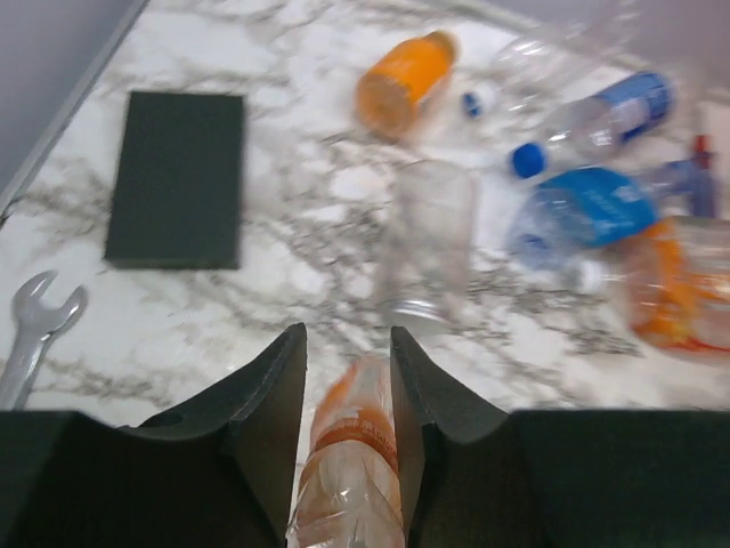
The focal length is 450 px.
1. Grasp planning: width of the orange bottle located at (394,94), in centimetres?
5.5cm
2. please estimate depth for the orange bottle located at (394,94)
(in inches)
15.0in
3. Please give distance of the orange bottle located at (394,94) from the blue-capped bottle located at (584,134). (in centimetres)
19.4cm
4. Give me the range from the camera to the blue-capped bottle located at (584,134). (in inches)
16.9in
